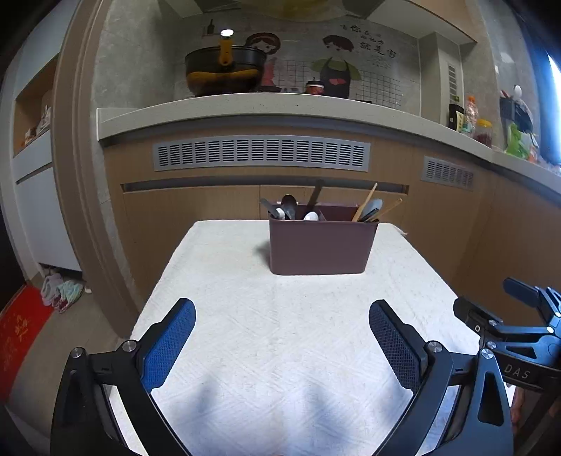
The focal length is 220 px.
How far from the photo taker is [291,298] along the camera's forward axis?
12.87 inches

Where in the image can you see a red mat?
(18, 333)

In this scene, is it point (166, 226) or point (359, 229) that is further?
point (166, 226)

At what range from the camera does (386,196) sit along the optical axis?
1.891 feet

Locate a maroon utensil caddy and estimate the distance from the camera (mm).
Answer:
(321, 246), 351 mm

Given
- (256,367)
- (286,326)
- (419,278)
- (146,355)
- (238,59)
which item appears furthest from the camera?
(238,59)

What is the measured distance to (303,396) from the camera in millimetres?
184

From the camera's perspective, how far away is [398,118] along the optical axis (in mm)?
447

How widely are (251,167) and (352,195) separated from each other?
0.938ft

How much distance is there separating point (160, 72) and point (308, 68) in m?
0.73

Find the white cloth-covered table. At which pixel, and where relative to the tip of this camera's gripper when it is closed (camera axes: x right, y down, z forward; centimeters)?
(245,298), offset (-5.4, 6.0, 19.1)

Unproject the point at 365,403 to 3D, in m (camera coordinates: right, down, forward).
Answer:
(0.091, 0.180, 0.169)

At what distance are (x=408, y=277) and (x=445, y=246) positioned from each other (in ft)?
1.61

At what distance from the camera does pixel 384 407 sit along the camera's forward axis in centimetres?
16.0

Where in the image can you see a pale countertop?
[281,105]

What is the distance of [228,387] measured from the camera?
191 millimetres

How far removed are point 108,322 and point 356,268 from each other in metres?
0.97

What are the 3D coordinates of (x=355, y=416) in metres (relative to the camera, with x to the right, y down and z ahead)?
(0.077, 0.186, 0.157)

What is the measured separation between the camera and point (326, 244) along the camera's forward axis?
35.0 centimetres

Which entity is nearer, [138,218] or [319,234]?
[319,234]

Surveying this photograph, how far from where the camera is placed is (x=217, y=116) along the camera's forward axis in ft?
1.48
